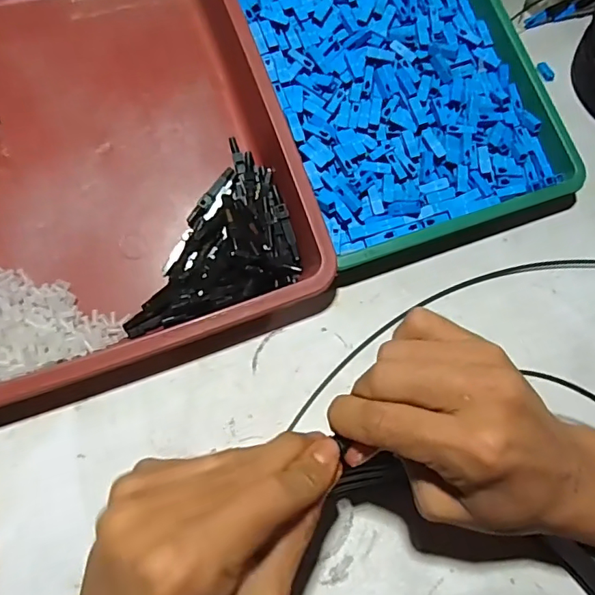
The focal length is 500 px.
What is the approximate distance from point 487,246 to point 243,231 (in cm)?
19.8

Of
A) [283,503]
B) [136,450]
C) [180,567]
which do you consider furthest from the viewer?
[136,450]

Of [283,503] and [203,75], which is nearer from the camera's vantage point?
[283,503]

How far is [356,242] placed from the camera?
38.4 cm

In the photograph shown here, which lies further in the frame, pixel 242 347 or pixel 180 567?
pixel 242 347

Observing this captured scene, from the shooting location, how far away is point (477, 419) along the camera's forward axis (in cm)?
19.4

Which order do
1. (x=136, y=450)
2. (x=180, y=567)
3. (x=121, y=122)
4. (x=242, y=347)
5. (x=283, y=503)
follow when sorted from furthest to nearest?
(x=121, y=122)
(x=242, y=347)
(x=136, y=450)
(x=283, y=503)
(x=180, y=567)

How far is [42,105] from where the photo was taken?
1.322ft

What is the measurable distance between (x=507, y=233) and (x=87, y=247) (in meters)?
0.335

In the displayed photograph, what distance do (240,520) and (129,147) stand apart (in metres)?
0.318

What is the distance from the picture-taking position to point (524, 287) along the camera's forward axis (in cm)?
37.9

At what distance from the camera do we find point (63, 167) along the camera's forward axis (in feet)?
1.298

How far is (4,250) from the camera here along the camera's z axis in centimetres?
37.7

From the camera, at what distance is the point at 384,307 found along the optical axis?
14.86 inches

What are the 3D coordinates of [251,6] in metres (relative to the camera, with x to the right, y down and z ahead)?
(-0.039, -0.250, 0.419)

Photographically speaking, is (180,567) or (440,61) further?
(440,61)

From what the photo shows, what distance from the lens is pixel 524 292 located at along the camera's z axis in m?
0.377

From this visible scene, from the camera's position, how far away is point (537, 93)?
407 mm

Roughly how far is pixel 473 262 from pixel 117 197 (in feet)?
0.940

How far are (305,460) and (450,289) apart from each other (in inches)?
8.41

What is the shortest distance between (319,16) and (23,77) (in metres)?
0.251

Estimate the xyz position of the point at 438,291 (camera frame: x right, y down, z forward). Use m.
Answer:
(0.109, -0.006, 0.382)

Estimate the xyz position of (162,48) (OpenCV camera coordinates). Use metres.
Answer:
(-0.115, -0.215, 0.425)
